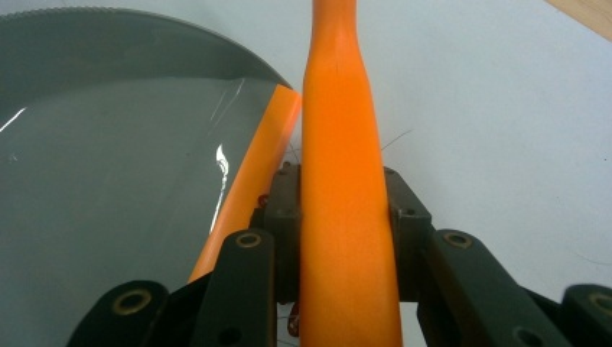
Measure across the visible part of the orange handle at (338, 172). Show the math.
Physical size ~ 2.2 cm
Edge pixels: (302, 172), (383, 172)
Apparent size = 383 - 302 = 81 px
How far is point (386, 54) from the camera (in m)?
0.202
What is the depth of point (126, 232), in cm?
14.0
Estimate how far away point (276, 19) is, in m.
0.210
